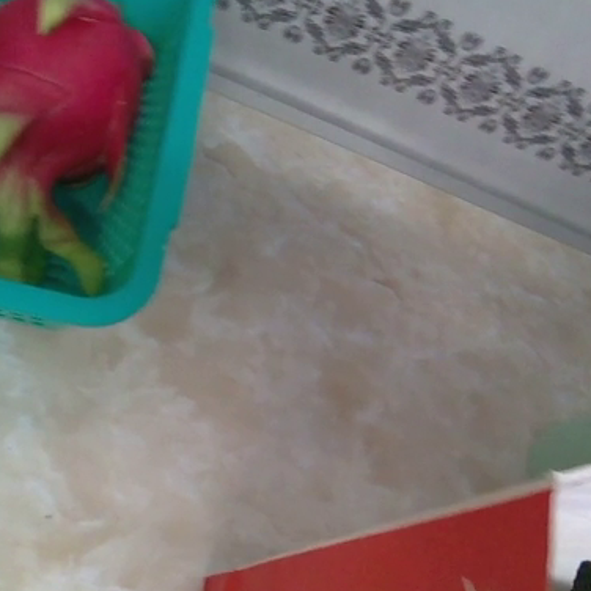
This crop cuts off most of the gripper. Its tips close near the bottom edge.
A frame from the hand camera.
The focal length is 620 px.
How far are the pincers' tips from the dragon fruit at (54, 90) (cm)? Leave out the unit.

30.6

